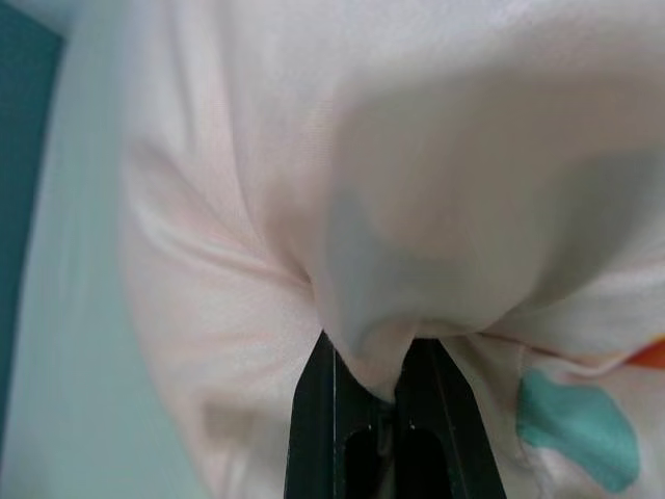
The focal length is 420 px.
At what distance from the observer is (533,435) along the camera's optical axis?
0.297ft

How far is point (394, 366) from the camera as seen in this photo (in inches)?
2.94

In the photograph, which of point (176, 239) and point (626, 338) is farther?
point (176, 239)

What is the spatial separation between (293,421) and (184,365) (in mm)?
72

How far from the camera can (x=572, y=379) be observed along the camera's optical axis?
83mm

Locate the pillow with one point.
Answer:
[394, 208]

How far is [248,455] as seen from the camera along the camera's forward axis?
0.105m

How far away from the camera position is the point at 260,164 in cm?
8.9

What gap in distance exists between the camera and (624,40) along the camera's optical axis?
0.078 m

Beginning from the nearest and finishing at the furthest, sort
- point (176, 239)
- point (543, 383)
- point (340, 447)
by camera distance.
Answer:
point (340, 447)
point (543, 383)
point (176, 239)

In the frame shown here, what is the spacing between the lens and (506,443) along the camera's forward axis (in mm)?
91

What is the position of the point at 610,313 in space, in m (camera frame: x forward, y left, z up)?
(0.072, -0.047, -0.012)

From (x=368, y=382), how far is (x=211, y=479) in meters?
0.067

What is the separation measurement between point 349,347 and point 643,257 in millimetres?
54

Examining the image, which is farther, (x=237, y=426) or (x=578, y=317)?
(x=237, y=426)

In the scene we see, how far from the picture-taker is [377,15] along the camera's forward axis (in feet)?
0.230

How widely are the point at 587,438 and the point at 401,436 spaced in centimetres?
4.3

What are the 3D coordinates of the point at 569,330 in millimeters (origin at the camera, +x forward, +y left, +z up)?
(74, -42, -16)
